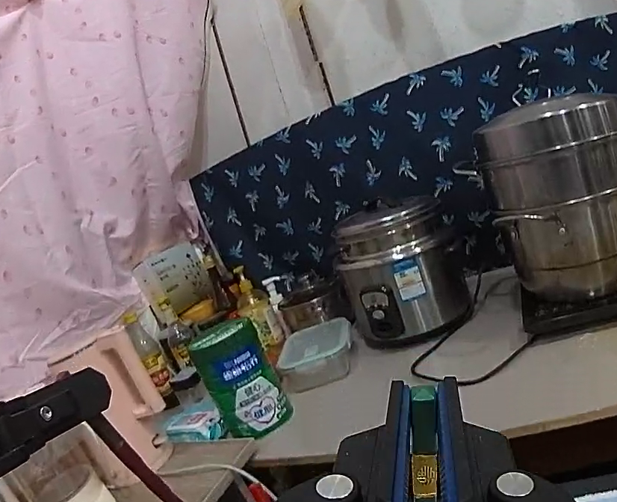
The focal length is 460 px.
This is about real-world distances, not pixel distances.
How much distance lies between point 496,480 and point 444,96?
1.03 metres

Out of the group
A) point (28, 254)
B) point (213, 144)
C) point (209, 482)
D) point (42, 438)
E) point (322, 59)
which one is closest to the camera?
point (42, 438)

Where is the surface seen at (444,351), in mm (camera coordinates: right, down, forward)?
(239, 181, 790)

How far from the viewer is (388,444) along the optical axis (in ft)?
0.28

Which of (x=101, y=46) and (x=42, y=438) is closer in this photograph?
(x=42, y=438)

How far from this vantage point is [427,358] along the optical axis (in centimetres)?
79.4

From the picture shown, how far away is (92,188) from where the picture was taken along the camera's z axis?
3.429ft

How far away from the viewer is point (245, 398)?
0.74 m

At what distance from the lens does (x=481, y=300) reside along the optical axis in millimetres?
950

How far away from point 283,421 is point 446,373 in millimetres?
293

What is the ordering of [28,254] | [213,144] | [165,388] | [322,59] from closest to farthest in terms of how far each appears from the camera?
[28,254] → [165,388] → [322,59] → [213,144]

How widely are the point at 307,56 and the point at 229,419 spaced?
94.3 cm

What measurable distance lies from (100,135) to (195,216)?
0.40 metres

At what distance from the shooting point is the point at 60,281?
88.4cm

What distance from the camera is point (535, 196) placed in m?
0.64

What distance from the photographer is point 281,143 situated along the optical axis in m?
1.18

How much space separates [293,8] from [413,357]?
0.81m

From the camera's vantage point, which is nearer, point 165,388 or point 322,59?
point 165,388

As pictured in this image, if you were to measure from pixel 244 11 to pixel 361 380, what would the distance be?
1.08m

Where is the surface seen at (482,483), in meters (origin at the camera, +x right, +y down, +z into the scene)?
(0.029, 0.041, 0.070)

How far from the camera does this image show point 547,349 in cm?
63.9

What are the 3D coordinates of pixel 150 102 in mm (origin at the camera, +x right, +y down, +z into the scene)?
(-445, -395, 1167)

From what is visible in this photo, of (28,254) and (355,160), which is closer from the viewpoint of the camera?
(28,254)
